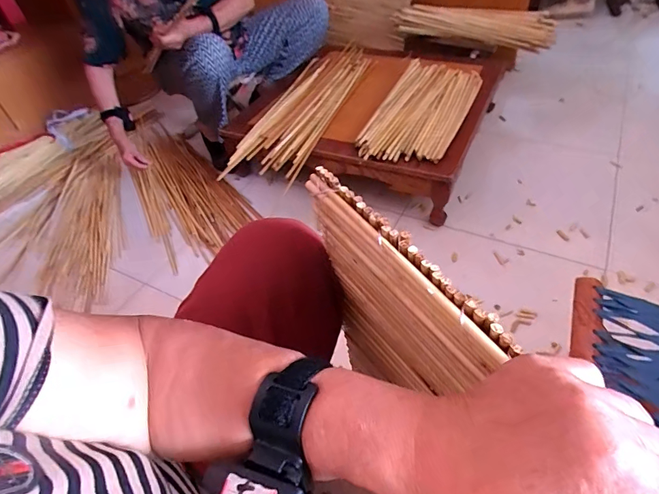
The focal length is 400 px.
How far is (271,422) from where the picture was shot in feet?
0.75

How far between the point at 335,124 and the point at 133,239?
668 millimetres

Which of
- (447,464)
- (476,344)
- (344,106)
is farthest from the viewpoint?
(344,106)

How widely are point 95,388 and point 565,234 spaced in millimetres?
1057

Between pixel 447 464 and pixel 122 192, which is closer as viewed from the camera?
pixel 447 464

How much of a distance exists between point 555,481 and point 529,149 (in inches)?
49.27

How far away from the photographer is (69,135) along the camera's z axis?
59.00 inches

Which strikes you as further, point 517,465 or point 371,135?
point 371,135

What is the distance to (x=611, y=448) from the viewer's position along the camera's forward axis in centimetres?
15.8

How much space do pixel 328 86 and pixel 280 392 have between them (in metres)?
1.19

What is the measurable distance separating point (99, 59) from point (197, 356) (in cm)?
131.5

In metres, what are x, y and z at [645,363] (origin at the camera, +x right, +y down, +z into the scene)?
(0.408, 0.150, 0.515)

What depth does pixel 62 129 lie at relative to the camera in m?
1.53

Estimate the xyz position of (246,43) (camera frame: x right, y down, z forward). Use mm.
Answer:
(-258, -633, 1243)

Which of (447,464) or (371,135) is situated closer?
(447,464)

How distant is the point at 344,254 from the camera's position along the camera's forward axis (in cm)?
39.9

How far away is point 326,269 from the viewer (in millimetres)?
470

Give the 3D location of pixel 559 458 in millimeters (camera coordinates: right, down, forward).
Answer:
(95, 87, 165)

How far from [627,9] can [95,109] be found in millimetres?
2449

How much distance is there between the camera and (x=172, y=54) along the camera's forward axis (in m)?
1.07

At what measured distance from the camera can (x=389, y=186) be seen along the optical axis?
1036 mm

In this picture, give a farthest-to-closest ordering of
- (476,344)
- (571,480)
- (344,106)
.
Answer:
(344,106) → (476,344) → (571,480)

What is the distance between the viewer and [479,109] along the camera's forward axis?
105.7 centimetres
